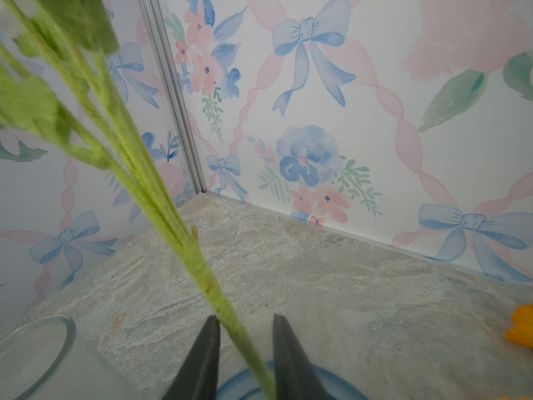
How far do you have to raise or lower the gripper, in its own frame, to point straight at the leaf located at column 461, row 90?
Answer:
Shift 0.074 m up.
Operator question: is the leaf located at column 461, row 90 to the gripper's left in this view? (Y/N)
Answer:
N
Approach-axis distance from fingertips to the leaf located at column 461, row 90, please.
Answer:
It's 0.279 m.
